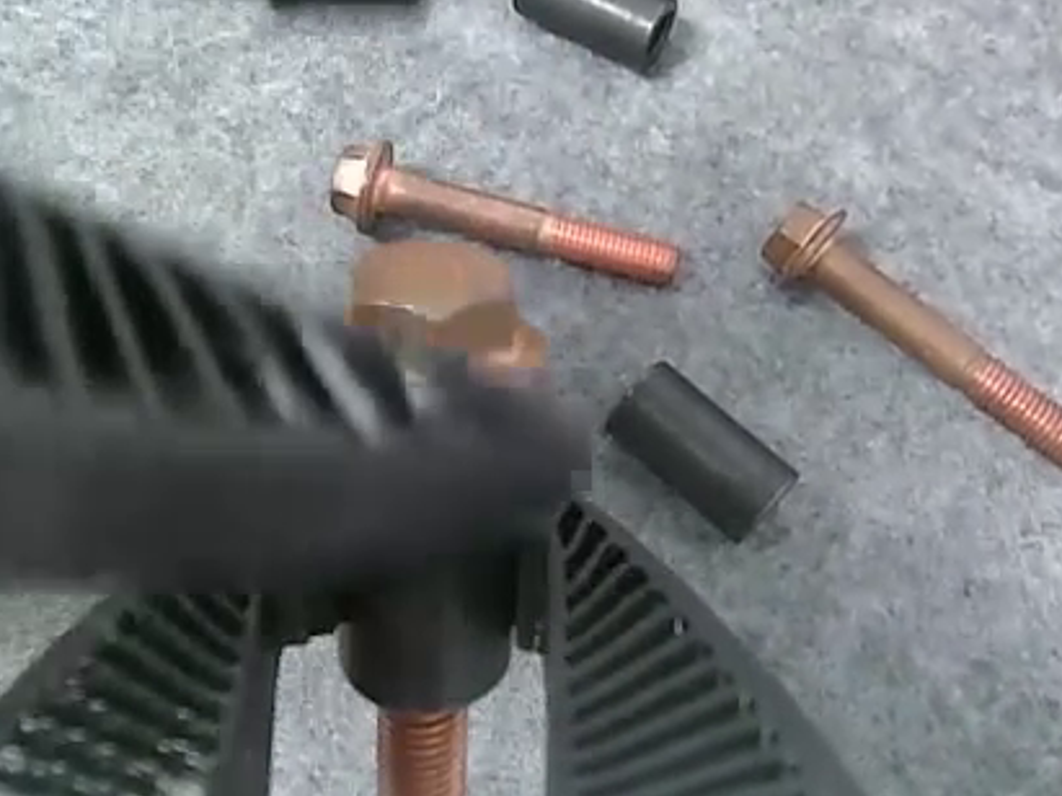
> Grasp planning: width of the spare sleeve near 701,448? (in centimeters) No need to be exact. Write numbers in words.
Two centimetres
> Of the two, the black sleeve near 432,647 and the copper bolt near 443,314, which is closest to the camera?
The copper bolt
> how long the spare sleeve near 701,448 in real life
(in centimeters) No need to be exact. Write numbers in words.
Three centimetres
> Now find how far the spare sleeve near 701,448 is from the black sleeve near 432,647. (in centimeters) No need to be exact. Write numbers in words.
Eleven centimetres
> Give me the range from the camera to the loose bolt near 507,223. (in centimeters) No need to be exact. Write numbers in words.
Twenty-four centimetres
